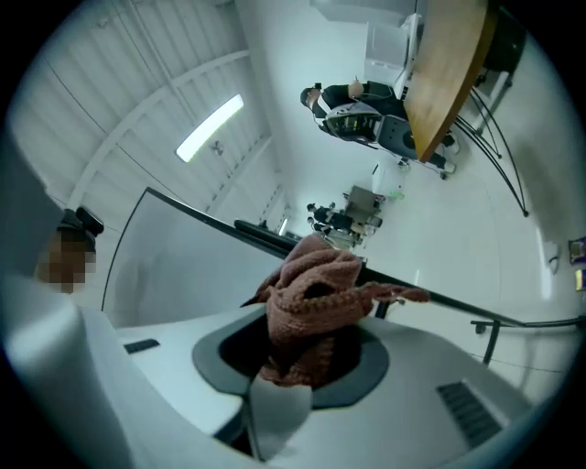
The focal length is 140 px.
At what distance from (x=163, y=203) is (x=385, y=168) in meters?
2.540

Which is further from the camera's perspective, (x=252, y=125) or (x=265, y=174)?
(x=265, y=174)

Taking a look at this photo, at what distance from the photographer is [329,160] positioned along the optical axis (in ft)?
8.462

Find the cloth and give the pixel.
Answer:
[311,293]

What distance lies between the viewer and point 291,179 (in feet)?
12.051

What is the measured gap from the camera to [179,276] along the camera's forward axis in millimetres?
278

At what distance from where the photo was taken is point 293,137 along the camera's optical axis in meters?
2.408

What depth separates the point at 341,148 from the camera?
7.193 ft

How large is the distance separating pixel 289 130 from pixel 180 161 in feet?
6.371

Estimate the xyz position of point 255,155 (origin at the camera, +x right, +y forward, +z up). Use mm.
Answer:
(-639, 2382, 1453)

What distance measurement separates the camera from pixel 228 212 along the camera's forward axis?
2.552 metres

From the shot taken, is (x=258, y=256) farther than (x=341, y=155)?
No

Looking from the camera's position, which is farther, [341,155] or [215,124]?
[341,155]

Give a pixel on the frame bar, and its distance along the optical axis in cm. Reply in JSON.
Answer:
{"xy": [228, 228], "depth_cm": 28.3}

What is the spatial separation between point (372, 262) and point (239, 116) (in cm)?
330.6

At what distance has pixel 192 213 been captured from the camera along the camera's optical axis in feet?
1.043

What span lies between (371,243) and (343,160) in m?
1.719

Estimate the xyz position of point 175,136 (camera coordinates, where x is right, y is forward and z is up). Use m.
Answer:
(-1.334, 1.140, 1.124)

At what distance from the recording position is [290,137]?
2.430 m
